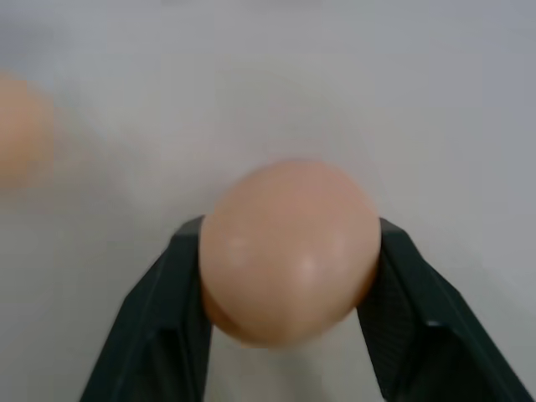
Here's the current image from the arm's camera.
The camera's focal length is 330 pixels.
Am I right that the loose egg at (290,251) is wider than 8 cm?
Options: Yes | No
No

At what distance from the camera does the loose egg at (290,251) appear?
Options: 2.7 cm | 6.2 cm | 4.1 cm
6.2 cm

